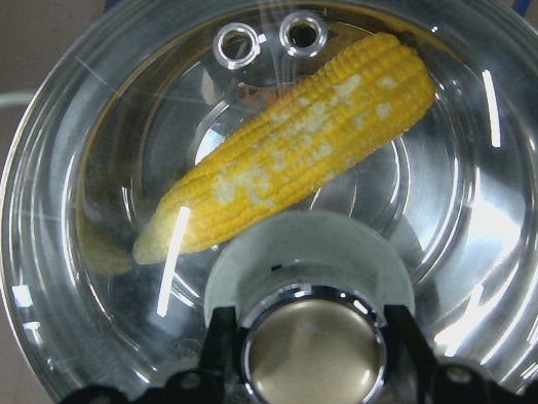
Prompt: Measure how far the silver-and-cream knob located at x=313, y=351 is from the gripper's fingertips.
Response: 2.2 cm.

